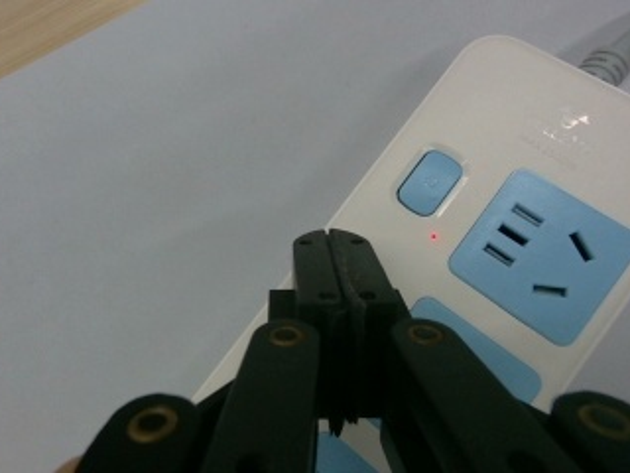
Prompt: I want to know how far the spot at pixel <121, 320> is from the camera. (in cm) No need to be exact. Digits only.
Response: 15

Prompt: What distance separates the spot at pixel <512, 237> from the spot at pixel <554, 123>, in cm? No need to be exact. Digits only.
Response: 3

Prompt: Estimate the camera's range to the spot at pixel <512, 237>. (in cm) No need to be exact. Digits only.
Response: 11

